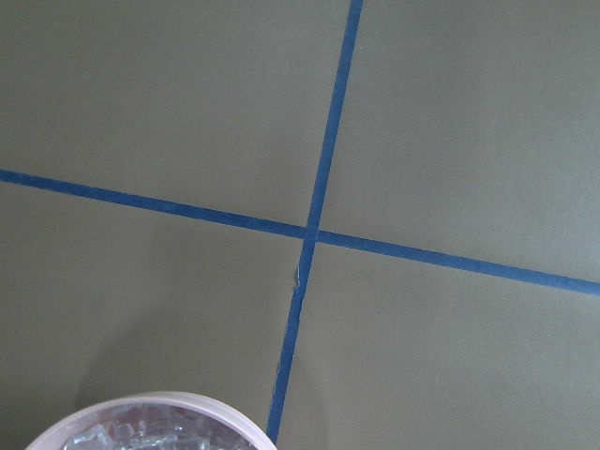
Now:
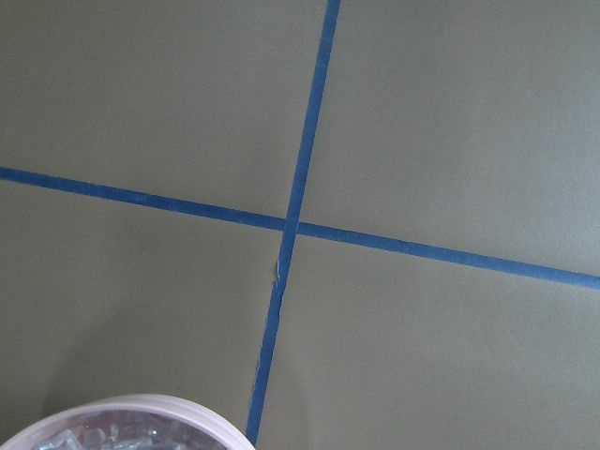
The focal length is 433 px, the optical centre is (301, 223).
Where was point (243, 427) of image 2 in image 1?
[264, 427]
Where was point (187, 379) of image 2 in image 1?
[211, 379]
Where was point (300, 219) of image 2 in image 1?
[320, 228]
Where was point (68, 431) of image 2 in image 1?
[100, 426]
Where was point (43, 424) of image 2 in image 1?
[77, 416]
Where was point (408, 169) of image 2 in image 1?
[424, 180]
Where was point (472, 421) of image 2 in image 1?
[488, 427]
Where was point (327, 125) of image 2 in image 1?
[346, 137]
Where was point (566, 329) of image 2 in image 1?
[582, 338]
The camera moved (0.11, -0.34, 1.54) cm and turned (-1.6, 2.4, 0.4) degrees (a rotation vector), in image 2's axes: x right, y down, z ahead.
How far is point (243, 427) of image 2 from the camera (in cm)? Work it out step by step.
Same point in image 1: (264, 427)
Lens distortion: small
With the camera's turn undone = (264, 427) rotated by (1.6, -2.4, -0.4) degrees = (248, 414)
Disparity in y = 414 - 427 = -13 px
Pixels from centre = 414 - 223 = 191 px
Depth = (focal length · move down - pixels from centre · move ahead) / disparity = (433 · (-0.34) - 191 · 1.54) / (-13) = (-147.22 - 294.14) / (-13) = -441.36 / (-13) = 34.0 cm
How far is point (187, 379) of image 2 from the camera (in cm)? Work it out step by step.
Same point in image 1: (211, 379)
Lens distortion: small
With the camera's turn undone = (211, 379) rotated by (1.6, -2.4, -0.4) degrees = (194, 368)
Disparity in y = 368 - 379 = -11 px
Pixels from centre = 368 - 223 = 145 px
Depth = (focal length · move down - pixels from centre · move ahead) / disparity = (433 · (-0.34) - 145 · 1.54) / (-11) = (-147.22 - 223.3) / (-11) = -370.52 / (-11) = 33.7 cm
